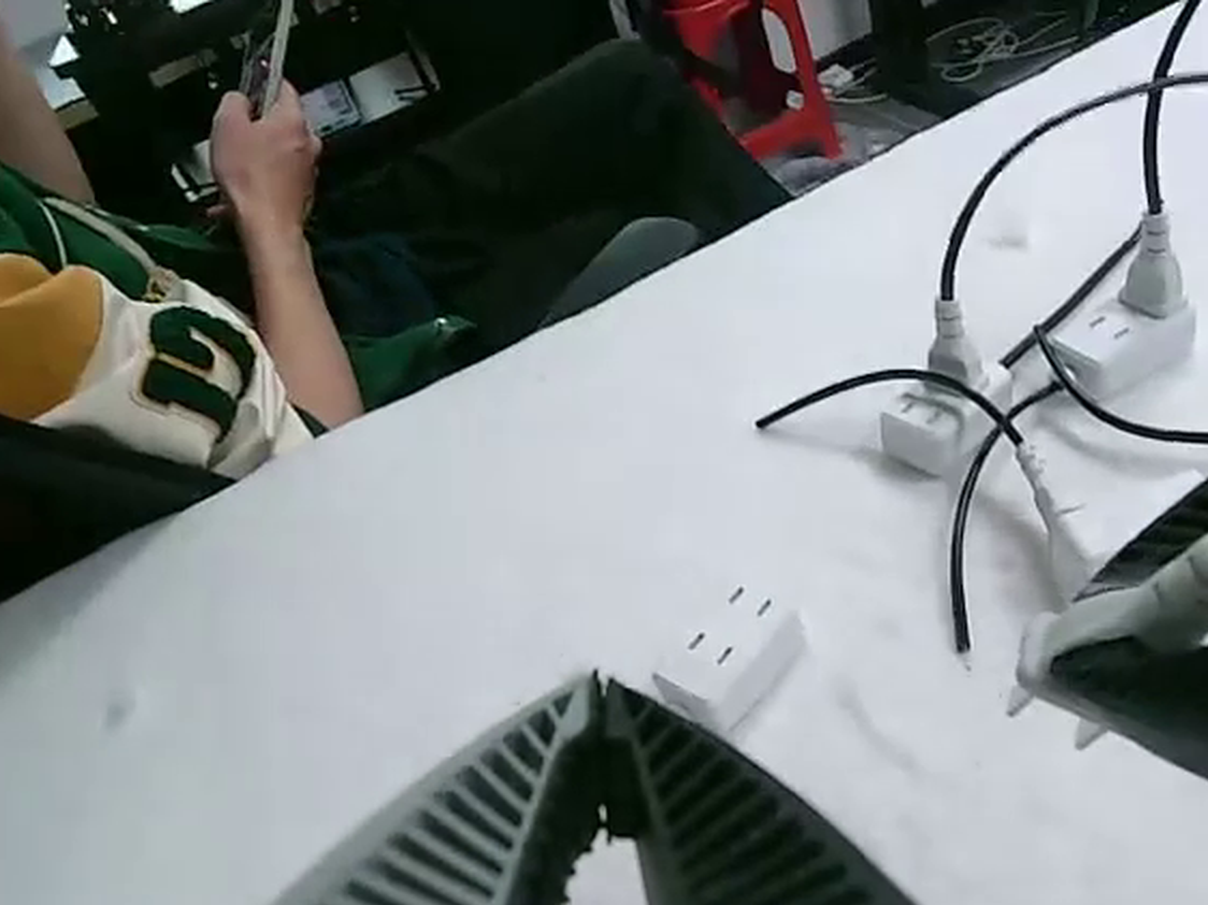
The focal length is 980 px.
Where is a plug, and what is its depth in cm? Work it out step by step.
Location: (736, 654)
Opposite edges: (697, 626), (769, 691)
Size in the image = sqrt((769 - 697)**2 + (691 - 626)**2) = 97 px
True size ~ 2.8 cm
Distance = focal length * true size / size in the image = 980 * 2.8 / 97 = 28.3 cm
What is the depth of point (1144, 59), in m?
0.436
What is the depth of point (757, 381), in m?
0.367
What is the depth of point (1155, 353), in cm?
32.7
